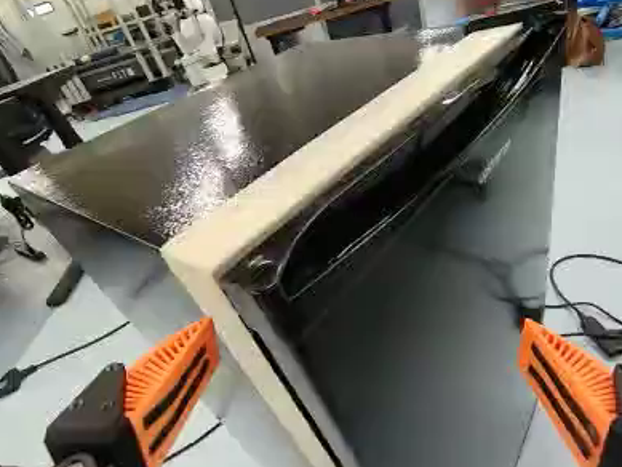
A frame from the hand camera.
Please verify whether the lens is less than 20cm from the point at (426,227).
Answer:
no
